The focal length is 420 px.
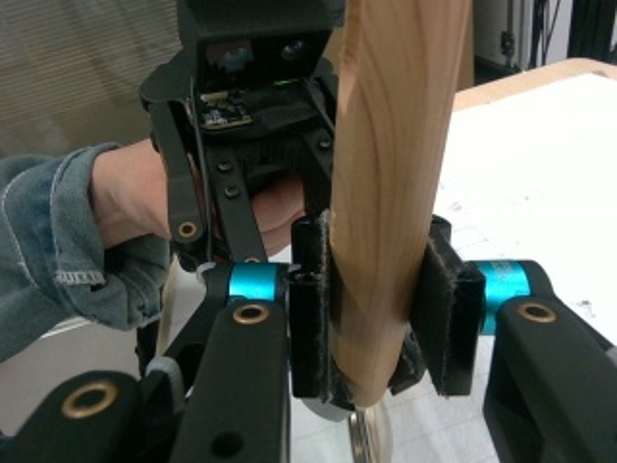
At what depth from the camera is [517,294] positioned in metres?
0.078

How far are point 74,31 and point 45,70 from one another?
251mm

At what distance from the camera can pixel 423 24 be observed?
0.062 metres

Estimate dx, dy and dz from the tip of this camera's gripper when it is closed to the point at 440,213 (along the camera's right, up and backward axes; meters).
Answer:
(0.095, 0.021, -0.226)

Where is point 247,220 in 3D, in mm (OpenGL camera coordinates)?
(-19, 3, -135)

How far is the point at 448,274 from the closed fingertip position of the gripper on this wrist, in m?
0.038

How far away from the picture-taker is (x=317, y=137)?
153 millimetres

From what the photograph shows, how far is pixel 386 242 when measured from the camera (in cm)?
8.1

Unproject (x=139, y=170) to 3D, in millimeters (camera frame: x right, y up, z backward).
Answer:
(-83, 30, -210)

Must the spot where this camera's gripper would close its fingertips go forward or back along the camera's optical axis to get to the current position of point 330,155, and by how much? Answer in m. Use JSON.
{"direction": "forward", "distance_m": 0.040}

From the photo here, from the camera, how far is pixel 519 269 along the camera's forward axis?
0.272 ft

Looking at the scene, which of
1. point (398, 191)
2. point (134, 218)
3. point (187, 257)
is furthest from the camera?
point (134, 218)

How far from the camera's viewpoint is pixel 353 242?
0.083 metres

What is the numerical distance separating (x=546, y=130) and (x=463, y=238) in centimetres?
18.6

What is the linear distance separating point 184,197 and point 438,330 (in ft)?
0.303

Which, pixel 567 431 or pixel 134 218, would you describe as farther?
pixel 134 218

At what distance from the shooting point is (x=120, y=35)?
2194 mm

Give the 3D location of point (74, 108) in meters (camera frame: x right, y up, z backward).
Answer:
(-1.266, 0.663, -2.304)

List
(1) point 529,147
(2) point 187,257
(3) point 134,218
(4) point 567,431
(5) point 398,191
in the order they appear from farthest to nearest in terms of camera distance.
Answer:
(1) point 529,147 → (3) point 134,218 → (2) point 187,257 → (5) point 398,191 → (4) point 567,431

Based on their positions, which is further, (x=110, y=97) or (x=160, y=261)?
(x=110, y=97)

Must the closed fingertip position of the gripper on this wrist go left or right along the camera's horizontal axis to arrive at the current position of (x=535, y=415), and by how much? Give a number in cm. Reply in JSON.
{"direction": "right", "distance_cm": 1.7}

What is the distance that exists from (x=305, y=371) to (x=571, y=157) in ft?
1.223

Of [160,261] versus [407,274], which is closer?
[407,274]

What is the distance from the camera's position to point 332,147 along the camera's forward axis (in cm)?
15.3

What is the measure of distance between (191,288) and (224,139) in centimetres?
22.1

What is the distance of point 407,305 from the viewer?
0.093 m

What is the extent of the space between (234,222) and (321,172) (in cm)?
3.8
